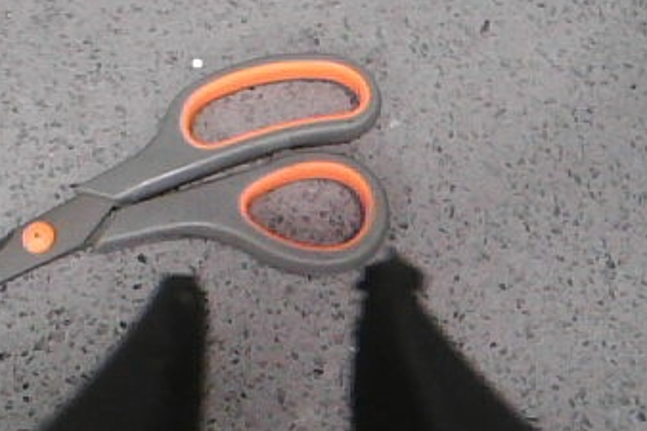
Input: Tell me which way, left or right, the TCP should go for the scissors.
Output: left
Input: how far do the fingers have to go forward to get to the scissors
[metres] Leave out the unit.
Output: 0.177
